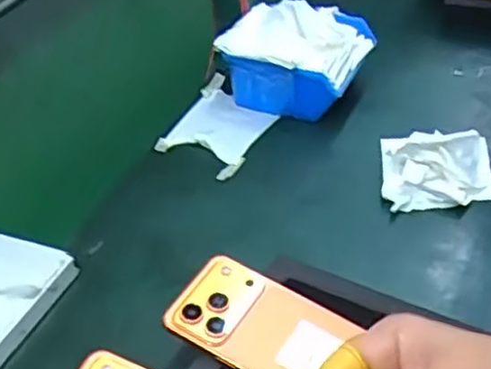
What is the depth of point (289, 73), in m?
0.692
